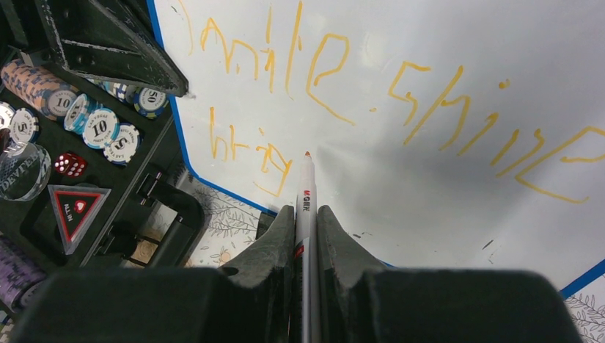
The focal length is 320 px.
* **camera-to-point at column 592, row 45 distance:** 10.9 cm
* **farther object (the point at column 568, row 261 | the point at column 171, row 75):** the point at column 171, row 75
* **the point at column 540, row 186 or the point at column 367, row 161 in front:** the point at column 540, row 186
* **the point at column 513, row 34 z distance from camera:** 11.5 cm
* **distance from camera to the point at column 257, row 12:** 16.0 cm
* **true distance the point at column 568, row 261 to the point at column 367, row 161:** 11.7 cm
* **the point at column 592, row 45 distance from the point at column 257, row 12:** 14.0 cm
